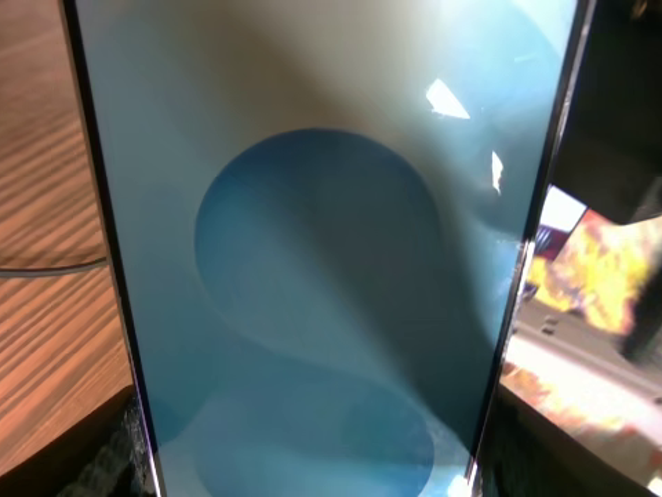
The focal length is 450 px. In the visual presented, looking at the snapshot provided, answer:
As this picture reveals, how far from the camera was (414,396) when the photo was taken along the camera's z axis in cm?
8.4

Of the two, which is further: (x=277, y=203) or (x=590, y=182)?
(x=590, y=182)

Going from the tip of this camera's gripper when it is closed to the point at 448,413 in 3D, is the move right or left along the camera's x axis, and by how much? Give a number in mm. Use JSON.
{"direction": "right", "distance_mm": 26}

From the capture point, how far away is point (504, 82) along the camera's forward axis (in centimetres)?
6.2

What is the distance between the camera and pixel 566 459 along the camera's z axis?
64 mm

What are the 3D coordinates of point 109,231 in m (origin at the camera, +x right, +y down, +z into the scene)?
(-0.034, -0.003, 0.068)

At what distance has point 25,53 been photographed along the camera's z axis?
0.15 meters

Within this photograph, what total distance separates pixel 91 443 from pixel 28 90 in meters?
0.14

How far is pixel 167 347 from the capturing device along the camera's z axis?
0.250 feet

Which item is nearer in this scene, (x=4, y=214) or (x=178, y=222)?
(x=178, y=222)

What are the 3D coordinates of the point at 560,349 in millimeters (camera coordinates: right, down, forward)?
(182, 81, 359)

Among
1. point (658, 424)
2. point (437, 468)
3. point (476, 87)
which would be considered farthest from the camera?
point (658, 424)

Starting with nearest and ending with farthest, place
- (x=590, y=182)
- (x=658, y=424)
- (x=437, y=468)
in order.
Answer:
(x=437, y=468), (x=590, y=182), (x=658, y=424)

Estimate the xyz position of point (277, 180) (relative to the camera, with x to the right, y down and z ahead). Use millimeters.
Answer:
(-8, -10, 67)

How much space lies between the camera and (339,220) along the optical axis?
7.0 centimetres

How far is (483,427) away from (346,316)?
3.5 centimetres

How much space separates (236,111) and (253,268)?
0.03m

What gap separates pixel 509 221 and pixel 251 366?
50 millimetres

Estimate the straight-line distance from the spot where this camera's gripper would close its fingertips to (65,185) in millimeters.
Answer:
153

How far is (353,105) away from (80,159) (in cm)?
16.7

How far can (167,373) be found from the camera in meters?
0.08

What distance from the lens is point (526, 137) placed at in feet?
0.22

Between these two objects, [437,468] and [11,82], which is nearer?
[437,468]

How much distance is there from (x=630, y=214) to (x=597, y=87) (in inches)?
1.50

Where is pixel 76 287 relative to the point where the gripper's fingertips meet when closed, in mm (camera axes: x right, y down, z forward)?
(-120, -15, 118)

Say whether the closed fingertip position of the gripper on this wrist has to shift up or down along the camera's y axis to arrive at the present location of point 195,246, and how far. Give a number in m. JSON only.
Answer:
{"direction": "up", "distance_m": 0.034}

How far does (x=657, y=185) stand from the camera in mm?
121
